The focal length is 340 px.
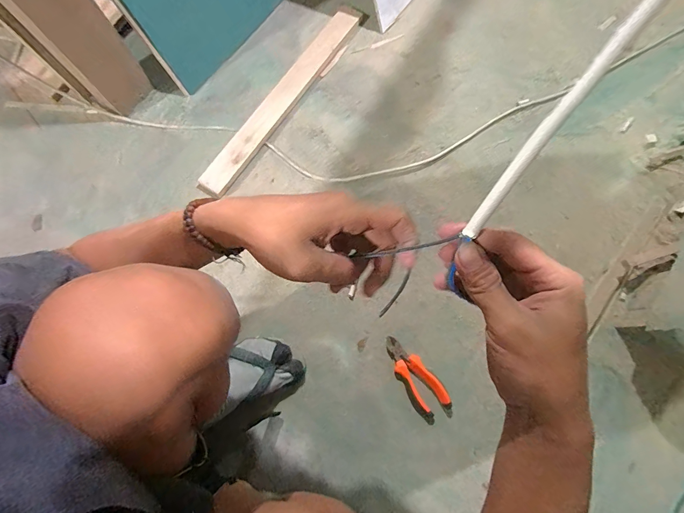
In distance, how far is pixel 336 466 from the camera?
60.1 cm

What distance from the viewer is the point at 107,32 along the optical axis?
0.65 metres

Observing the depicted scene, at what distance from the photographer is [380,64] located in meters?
0.81

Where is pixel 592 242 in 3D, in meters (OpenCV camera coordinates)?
(0.519, -0.029, 0.704)

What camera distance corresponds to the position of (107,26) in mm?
646

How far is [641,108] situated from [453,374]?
765 mm

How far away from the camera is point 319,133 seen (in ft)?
2.51

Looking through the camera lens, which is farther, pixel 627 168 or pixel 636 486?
pixel 627 168

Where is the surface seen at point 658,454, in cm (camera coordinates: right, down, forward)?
(56.2, 35.2, 60.5)

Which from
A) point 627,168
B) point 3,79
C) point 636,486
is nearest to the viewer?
point 636,486

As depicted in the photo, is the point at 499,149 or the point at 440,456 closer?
the point at 440,456

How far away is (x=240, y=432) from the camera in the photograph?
1.937 feet

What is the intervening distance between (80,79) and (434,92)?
756 millimetres

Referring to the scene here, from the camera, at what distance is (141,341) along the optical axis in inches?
7.76

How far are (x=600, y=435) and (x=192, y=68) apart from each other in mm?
1096

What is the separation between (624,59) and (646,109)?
142mm

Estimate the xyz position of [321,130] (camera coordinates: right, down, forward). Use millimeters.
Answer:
(-45, -283, 766)

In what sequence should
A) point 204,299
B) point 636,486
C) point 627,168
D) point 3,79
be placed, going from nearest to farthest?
1. point 204,299
2. point 636,486
3. point 627,168
4. point 3,79

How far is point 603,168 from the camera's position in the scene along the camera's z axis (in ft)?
2.39

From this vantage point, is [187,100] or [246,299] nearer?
[246,299]

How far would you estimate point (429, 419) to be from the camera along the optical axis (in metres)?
0.61

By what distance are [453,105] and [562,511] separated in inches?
30.42
